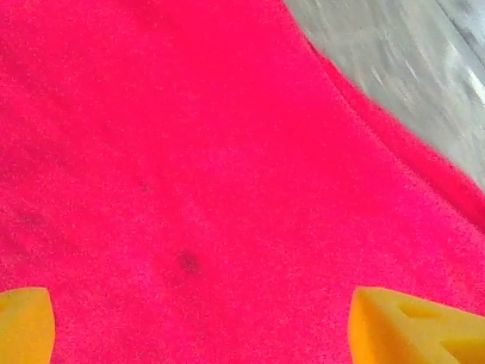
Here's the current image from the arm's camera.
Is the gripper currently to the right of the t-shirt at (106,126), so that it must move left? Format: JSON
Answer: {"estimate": true}
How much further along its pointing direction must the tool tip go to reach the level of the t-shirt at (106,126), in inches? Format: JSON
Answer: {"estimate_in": 4.4}
